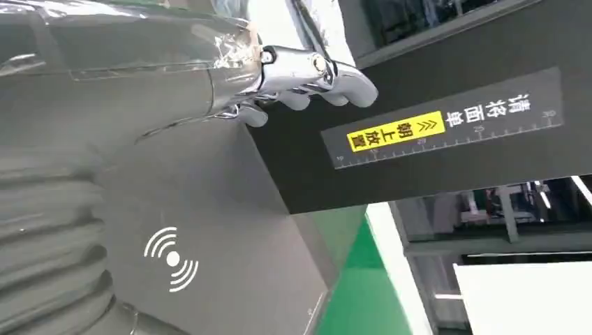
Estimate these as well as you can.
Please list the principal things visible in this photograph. Metallic robotic fingers, dark panel, printed ruler strip, grey surface, green surface
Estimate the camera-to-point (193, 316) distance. around 251 millimetres
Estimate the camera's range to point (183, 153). around 275 millimetres
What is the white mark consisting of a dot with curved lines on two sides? It is a symbol resembling a wireless or contactless signal icon.
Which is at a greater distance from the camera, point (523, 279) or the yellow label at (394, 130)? point (523, 279)
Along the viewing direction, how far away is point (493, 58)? around 223 millimetres
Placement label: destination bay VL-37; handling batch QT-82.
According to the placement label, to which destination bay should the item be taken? The item should be taken to destination bay VL-37.
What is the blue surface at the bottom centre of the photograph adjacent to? The surface at the bottom centre is green rather than blue, and it adjoins the grey surface and a bright white strip.
